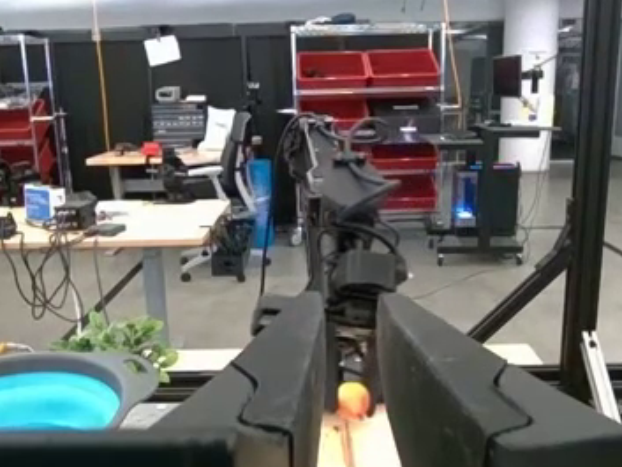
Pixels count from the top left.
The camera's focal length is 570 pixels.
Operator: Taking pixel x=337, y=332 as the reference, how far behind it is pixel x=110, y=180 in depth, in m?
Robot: 4.23 metres farther.
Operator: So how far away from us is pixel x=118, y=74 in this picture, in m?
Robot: 4.74 metres from the camera.
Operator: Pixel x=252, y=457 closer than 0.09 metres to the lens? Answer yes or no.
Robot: yes
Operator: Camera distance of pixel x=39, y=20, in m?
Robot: Estimated at 4.97 metres.
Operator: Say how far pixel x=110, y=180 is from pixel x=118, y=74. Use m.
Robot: About 0.89 metres, straight-line.
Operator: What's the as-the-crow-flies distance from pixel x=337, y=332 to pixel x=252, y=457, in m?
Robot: approx 0.50 metres
